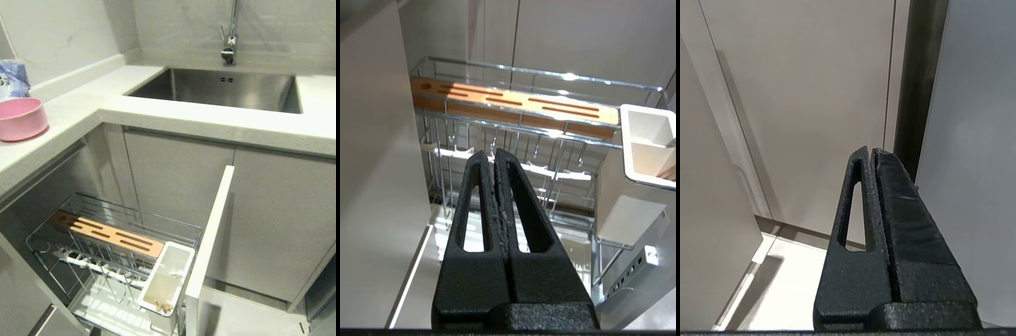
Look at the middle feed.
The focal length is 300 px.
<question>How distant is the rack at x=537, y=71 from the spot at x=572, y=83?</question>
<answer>Roughly 84 mm.</answer>
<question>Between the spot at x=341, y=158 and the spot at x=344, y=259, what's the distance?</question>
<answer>~96 mm</answer>
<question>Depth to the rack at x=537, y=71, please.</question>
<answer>It's roughly 651 mm from the lens.</answer>
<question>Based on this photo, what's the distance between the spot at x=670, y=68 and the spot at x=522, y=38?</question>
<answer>Just about 292 mm.</answer>
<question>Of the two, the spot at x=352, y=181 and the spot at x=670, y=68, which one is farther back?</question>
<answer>The spot at x=670, y=68, I'd say.</answer>
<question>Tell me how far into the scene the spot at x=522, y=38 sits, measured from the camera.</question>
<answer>It's 621 mm away.</answer>
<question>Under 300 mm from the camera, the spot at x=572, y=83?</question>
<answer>no</answer>
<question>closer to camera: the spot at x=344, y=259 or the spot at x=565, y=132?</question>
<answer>The spot at x=344, y=259.</answer>
